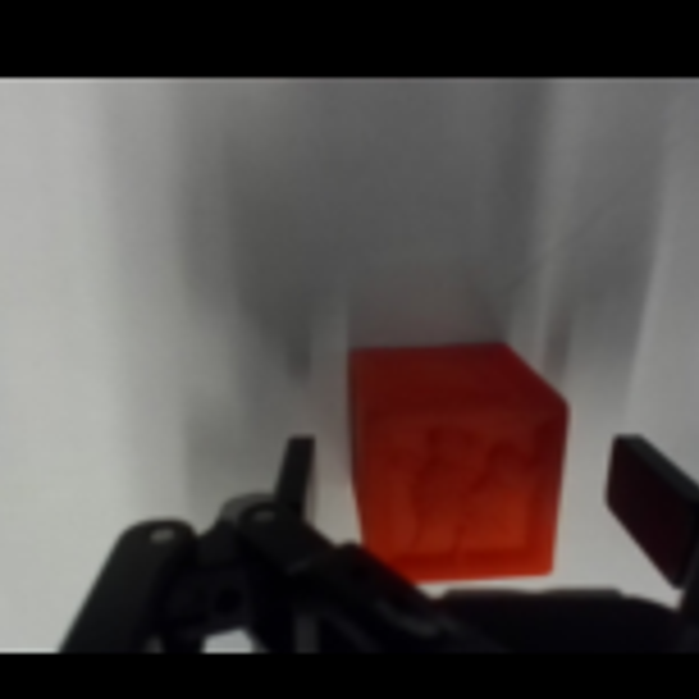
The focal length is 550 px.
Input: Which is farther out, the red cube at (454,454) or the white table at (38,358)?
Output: white table
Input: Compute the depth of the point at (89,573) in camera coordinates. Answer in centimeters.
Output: 20.6
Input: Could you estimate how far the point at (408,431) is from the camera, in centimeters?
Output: 14.2
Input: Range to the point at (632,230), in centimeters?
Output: 17.9
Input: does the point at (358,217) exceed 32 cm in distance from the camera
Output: Nope
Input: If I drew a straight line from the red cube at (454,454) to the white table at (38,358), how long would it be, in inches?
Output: 5.4
